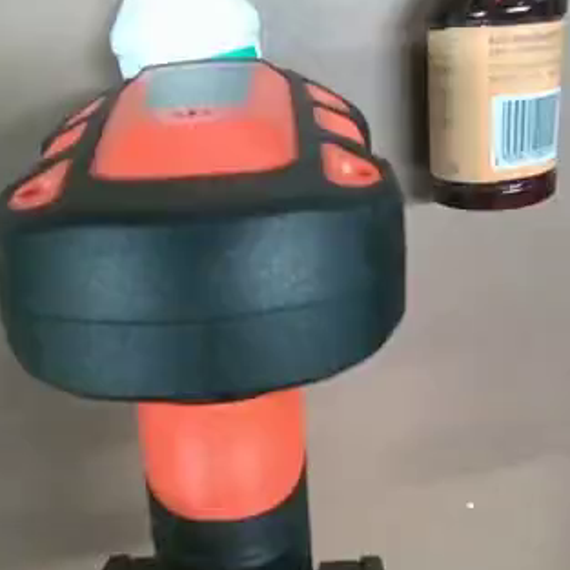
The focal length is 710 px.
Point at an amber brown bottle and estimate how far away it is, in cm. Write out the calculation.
Location: (494, 79)
Edges: (427, 68), (561, 68)
Size in pixels = 561 - 427 = 134 px
Real size ≈ 4.2 cm
Depth = focal length × real size / size in pixels = 710 × 4.2 / 134 = 22.3 cm
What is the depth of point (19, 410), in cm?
29.0
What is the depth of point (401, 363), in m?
0.307
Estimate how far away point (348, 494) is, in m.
0.337
